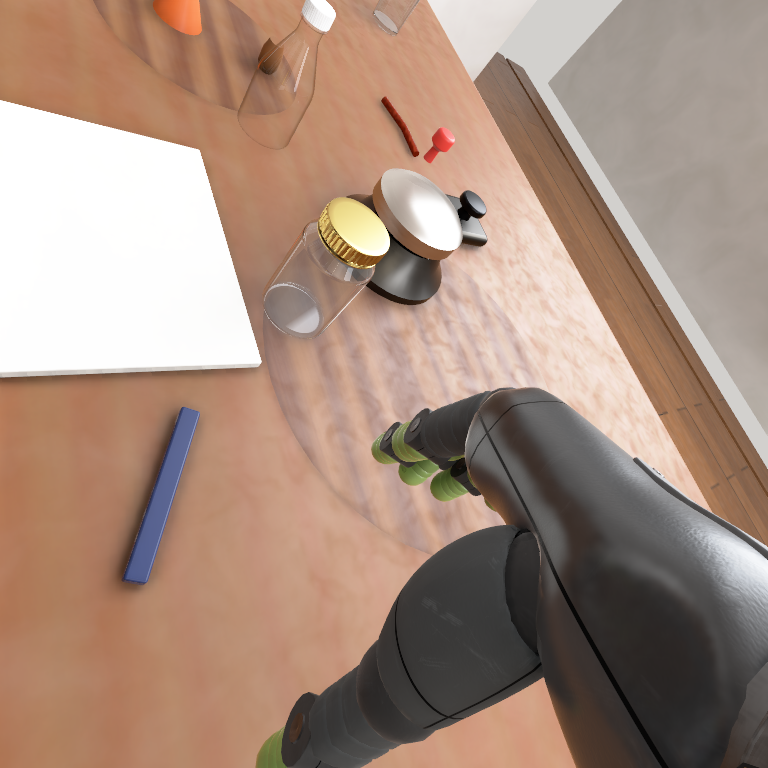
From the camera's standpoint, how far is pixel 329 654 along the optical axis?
37.0 cm

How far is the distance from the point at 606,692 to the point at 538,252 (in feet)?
3.116

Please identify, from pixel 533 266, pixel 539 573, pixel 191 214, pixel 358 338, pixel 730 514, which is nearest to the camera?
pixel 539 573

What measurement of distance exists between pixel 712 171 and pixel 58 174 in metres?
4.527

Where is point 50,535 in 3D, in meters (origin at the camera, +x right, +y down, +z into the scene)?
(-0.208, 0.094, 0.306)

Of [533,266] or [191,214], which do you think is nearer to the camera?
[191,214]

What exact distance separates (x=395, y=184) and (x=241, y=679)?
1.638ft

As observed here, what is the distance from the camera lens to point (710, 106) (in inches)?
145.58

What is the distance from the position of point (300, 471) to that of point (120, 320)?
0.189m

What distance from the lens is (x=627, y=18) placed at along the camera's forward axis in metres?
4.104

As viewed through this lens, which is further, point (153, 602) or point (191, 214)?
point (191, 214)

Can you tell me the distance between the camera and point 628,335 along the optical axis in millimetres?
2927

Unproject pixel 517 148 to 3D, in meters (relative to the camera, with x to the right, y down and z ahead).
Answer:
(0.904, -1.596, 3.332)

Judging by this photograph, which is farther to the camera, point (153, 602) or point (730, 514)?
point (730, 514)

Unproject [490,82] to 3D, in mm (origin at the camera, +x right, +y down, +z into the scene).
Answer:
(794, -2247, 3666)

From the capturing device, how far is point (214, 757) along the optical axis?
0.302m

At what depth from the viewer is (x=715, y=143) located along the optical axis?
12.098 ft

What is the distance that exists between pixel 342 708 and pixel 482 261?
0.745 meters

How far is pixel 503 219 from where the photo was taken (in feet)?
2.985

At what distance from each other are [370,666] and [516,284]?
0.776 metres

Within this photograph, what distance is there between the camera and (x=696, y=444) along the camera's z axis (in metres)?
2.759

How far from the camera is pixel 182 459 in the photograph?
36.4cm

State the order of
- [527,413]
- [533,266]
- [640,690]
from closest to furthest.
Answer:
1. [640,690]
2. [527,413]
3. [533,266]
